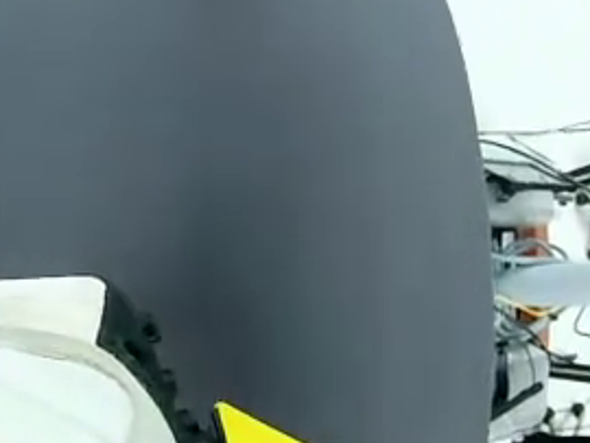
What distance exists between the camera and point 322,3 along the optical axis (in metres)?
0.490

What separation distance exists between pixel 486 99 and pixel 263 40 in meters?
1.424

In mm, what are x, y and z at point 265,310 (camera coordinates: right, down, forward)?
(-25, 80, 411)

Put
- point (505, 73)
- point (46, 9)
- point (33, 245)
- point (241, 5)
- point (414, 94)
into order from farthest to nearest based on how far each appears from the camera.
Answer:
point (505, 73)
point (414, 94)
point (241, 5)
point (46, 9)
point (33, 245)

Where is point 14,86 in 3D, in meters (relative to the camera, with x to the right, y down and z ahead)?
(-0.259, -0.133, 0.365)

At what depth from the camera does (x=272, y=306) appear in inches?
16.29

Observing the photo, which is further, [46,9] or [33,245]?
[46,9]

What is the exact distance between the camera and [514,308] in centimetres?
99.9

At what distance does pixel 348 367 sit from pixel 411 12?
423mm

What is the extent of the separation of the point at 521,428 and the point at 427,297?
793 millimetres

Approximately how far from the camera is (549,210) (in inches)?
45.45

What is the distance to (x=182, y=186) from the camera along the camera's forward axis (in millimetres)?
404

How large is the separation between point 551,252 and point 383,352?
887 millimetres

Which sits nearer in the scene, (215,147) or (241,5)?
(215,147)

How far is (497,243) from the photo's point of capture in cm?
123.0

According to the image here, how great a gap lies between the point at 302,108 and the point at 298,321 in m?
0.208

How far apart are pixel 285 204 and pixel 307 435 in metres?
0.220

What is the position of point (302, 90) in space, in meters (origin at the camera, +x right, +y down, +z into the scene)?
(0.012, -0.132, 0.460)

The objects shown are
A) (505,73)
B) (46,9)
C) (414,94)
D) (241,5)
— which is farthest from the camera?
(505,73)

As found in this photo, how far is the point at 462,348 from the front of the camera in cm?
47.8

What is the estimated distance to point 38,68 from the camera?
1.232 ft

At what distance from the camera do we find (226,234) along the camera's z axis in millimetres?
410

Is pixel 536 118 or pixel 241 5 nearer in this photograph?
pixel 241 5
